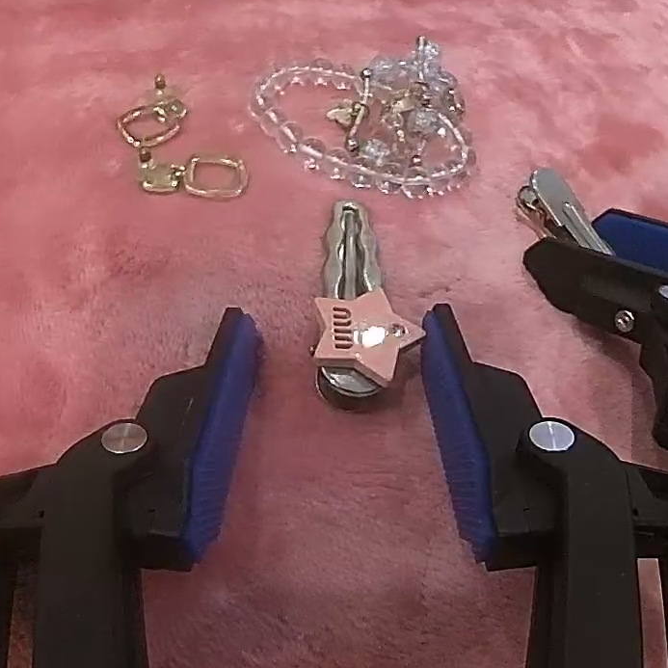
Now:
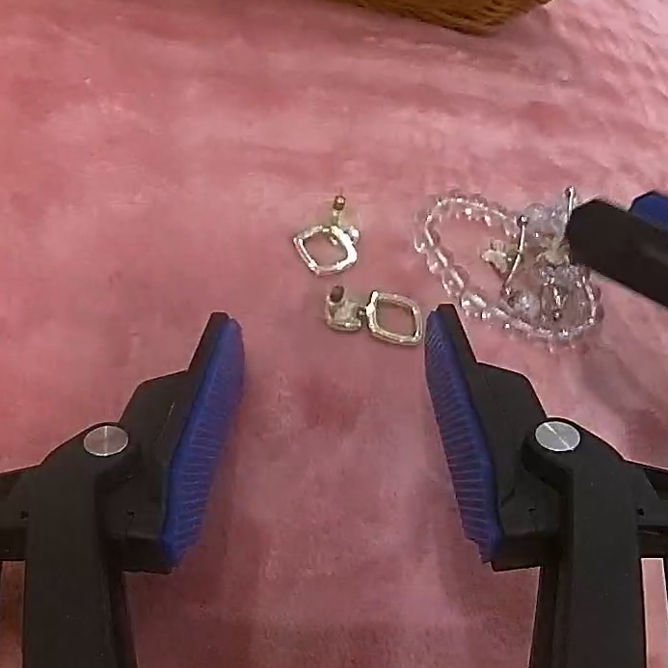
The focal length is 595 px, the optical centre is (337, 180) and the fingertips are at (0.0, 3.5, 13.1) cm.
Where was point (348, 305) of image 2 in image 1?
[161, 167]
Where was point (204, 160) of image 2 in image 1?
[43, 73]
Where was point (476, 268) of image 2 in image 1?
[317, 125]
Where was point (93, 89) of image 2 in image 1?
out of view
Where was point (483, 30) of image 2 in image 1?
out of view
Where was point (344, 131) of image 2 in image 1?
[182, 28]
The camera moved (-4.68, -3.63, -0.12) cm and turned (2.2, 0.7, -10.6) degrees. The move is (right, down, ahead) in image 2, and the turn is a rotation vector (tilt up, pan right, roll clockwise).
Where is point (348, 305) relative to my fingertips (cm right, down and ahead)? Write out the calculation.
Same point in image 1: (161, 167)
Lens distortion: small
Corrected for the turn = (161, 167) rotated by (-2.2, -0.7, 10.6) degrees = (157, 157)
Parallax in x = 157 - 348 = -191 px
Pixels from centre = 157 - 337 = -180 px
Depth = (focal length · move right - pixels from centre · move ahead) / parallax = (595 · (-4.68) - (-180) · (-0.12)) / (-191) = (-2784.6 - 21.6) / (-191) = -2806.2 / (-191) = 14.7 cm
Right of the camera = (x - centre x) · depth / focal length = (348 - 337) · 14.7 / 595 = 0.3 cm
Down from the camera = (y - centre y) · depth / focal length = (305 - 180) · 14.7 / 595 = 3.1 cm
From the fingertips = (right, down, depth) - fingertips = (0.3, 3.1, 14.7) - (0.0, 3.5, 13.1) = (0.3, -0.4, 1.6) cm
If I closed now, would that point be between the fingertips? no
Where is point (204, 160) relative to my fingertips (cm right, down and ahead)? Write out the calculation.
Same point in image 1: (43, 73)
Lens distortion: too large to triangulate
Estimated depth ≈ 16.1 cm
Right of the camera = (x - centre x) · depth / focal length = (204 - 337) · 16.1 / 595 = -3.6 cm
Down from the camera = (y - centre y) · depth / focal length = (160 - 180) · 16.1 / 595 = -0.5 cm
From the fingertips = (right, down, depth) - fingertips = (-3.6, -0.5, 16.1) - (0.0, 3.5, 13.1) = (-3.6, -4.0, 3.0) cm
If I closed now, would that point be between the fingertips? no
